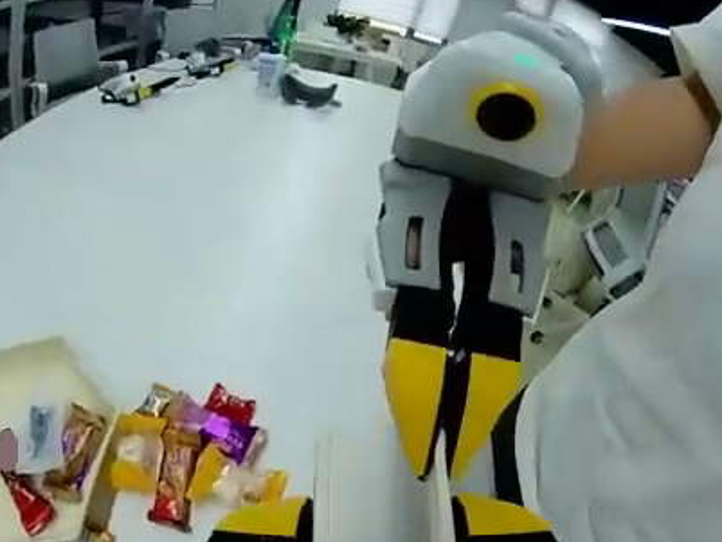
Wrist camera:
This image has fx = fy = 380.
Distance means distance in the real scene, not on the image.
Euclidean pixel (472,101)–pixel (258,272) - 37.6cm.
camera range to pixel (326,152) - 80.9cm.
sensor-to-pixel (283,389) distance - 34.2cm.
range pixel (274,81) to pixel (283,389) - 102.1cm.
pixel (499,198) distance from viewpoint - 16.3cm.
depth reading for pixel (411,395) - 12.5cm.
